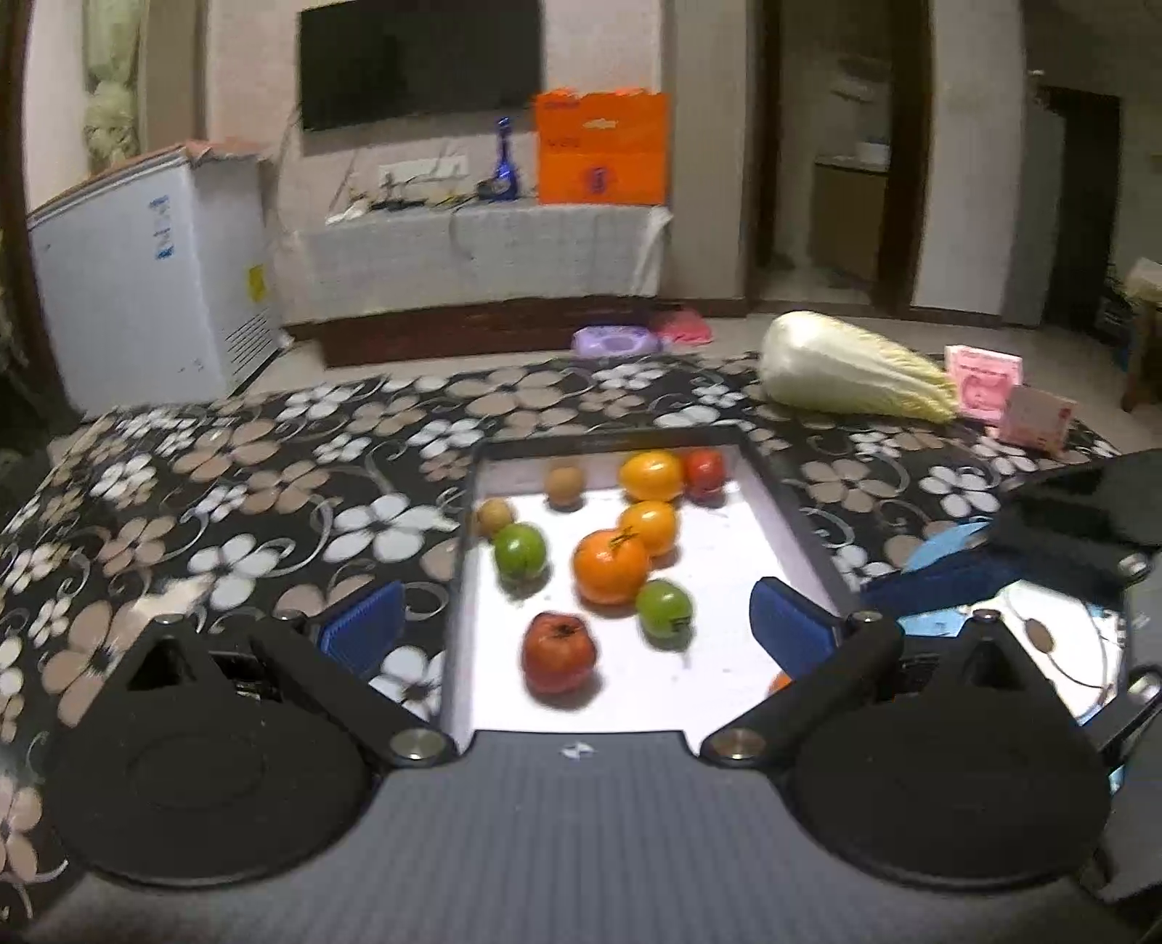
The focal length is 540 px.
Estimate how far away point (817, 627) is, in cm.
10.6
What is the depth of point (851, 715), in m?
0.06
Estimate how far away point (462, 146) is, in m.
1.79
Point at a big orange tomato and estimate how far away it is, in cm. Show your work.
Position in the image: (611, 562)
Edge pixels: (572, 567), (649, 567)
Span in the image = 649 − 572 = 77 px
Real span ≈ 3.8 cm
Distance = focal length × real span ÷ span in the image = 540 × 3.8 ÷ 77 = 26.6 cm
